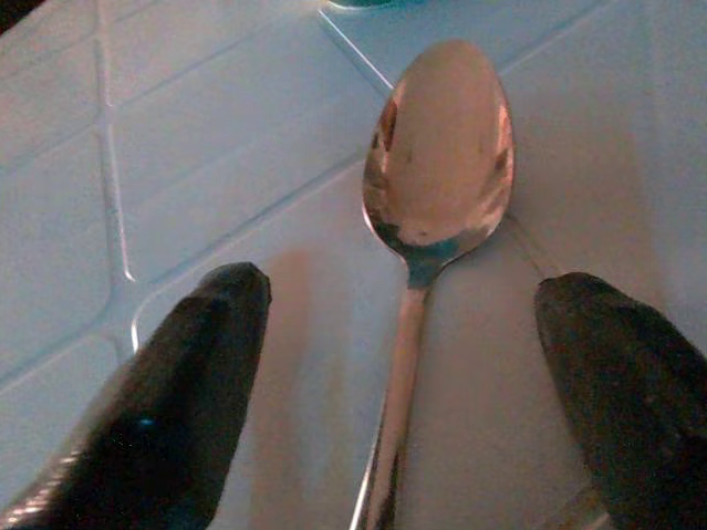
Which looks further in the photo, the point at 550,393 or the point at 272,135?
the point at 272,135

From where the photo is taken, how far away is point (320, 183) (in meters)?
0.139

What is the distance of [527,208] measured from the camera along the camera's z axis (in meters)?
0.117

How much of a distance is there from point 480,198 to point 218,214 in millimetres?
80

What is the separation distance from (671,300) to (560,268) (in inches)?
0.90

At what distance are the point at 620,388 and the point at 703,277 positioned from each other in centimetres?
4.8

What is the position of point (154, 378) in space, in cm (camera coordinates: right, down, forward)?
(-2.7, 1.5, 6.1)

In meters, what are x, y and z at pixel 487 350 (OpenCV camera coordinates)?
(0.030, 0.019, 0.099)

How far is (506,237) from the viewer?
0.114 m

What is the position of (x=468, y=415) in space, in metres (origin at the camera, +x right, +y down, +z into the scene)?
(0.024, 0.031, 0.093)

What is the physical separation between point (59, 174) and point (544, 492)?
191mm

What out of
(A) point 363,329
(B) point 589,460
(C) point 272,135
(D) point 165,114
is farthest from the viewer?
(D) point 165,114

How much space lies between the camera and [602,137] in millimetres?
125

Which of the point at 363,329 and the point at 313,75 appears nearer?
the point at 363,329

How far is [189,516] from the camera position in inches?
2.56

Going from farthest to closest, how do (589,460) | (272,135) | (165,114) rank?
(165,114)
(272,135)
(589,460)

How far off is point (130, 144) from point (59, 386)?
0.097m

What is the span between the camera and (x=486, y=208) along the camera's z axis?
0.108 m

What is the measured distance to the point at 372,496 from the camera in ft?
0.288

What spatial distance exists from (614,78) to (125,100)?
0.189 meters

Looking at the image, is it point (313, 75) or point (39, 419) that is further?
point (313, 75)

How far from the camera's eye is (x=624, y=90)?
0.133 m

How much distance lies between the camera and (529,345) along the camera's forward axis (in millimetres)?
98
